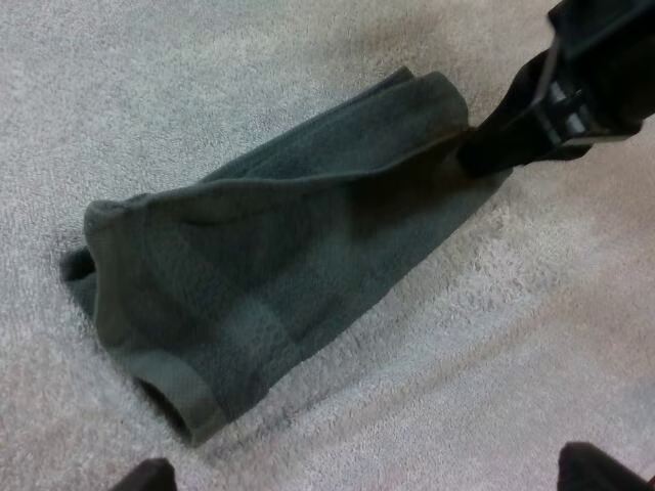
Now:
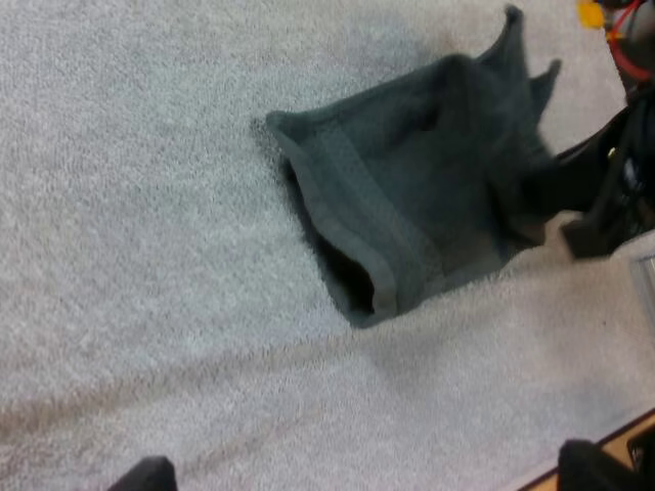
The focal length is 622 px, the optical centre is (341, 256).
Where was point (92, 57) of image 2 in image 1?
[100, 173]
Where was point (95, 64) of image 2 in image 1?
[105, 179]
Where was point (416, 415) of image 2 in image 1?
[503, 446]
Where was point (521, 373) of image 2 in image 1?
[605, 373]
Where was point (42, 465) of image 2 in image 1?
out of view
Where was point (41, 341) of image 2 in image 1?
[112, 465]
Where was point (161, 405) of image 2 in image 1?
out of view
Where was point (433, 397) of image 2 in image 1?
[517, 422]
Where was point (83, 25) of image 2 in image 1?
[84, 144]
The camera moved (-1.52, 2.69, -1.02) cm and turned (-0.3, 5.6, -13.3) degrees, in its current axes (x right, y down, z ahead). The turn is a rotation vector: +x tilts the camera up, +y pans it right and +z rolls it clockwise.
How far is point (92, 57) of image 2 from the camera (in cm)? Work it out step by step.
In image 1: (100, 173)
Lens distortion: small
With the camera's turn undone = (100, 173) rotated by (0.3, -5.6, 13.3) degrees = (55, 103)
Parallax in y = 103 - 57 = 46 px
Pixels from centre = 103 - 256 = -153 px
Depth = (focal length × move down - pixels from centre × move ahead) / parallax = (622 × 2.69 - (-153) × (-1.02)) / 46 = (1673.18 - 156.06) / 46 = 1517.12 / 46 = 33.0 cm
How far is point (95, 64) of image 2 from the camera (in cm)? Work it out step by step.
In image 1: (105, 179)
Lens distortion: small
With the camera's turn undone = (105, 179) rotated by (0.3, -5.6, 13.3) degrees = (59, 111)
Parallax in y = 111 - 64 = 47 px
Pixels from centre = 111 - 256 = -145 px
Depth = (focal length × move down - pixels from centre × move ahead) / parallax = (622 × 2.69 - (-145) × (-1.02)) / 47 = (1673.18 - 147.9) / 47 = 1525.28 / 47 = 32.5 cm
